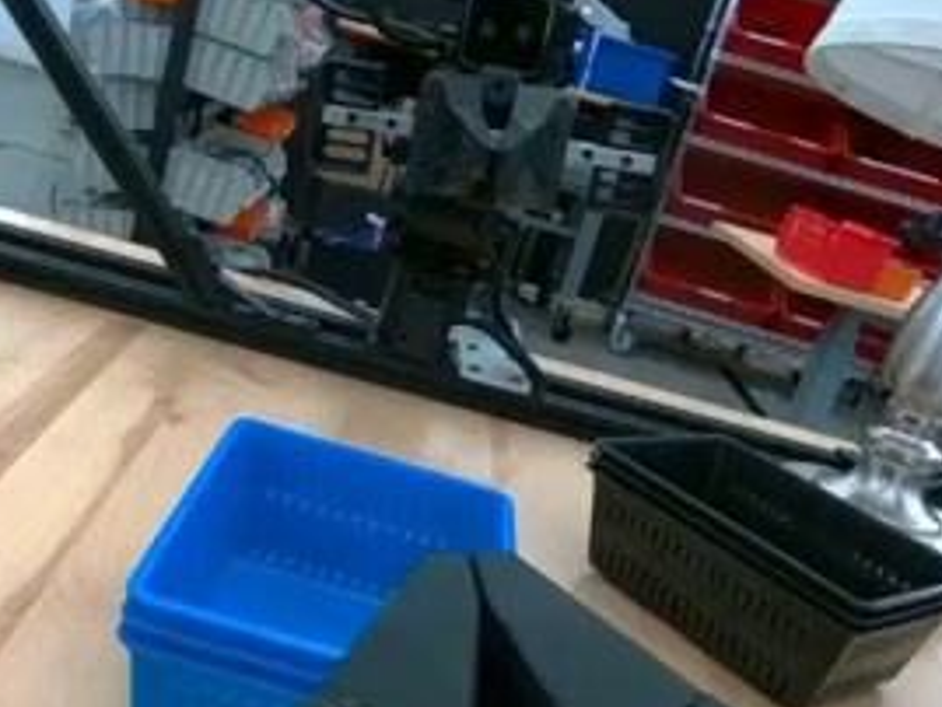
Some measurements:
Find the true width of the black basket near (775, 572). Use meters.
about 0.154m
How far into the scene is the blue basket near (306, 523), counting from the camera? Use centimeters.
about 44.8cm
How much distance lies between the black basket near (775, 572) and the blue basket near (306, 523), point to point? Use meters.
about 0.199m
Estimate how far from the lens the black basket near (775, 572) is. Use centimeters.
about 47.4cm
